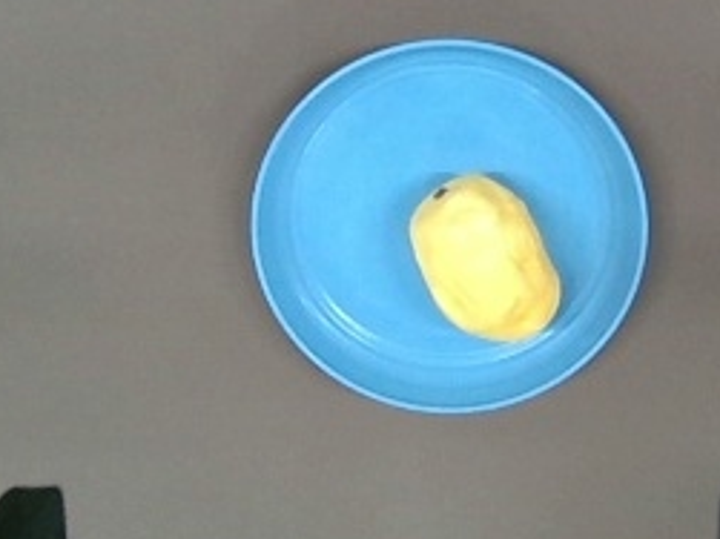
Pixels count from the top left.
Pushing the potato from its right side in the image, would it travel toward the middle or the edge of the photo?
a) the edge
b) the middle
=> b)
In a smallest-to-largest lineup, would putting the blue plate near x=420, y=113 before the potato be a mistake?
a) no
b) yes
=> b)
If someone subtracted the length of the blue plate near x=420, y=113 from the length of the potato and got a positive number, did they make an error?
a) yes
b) no
=> a)
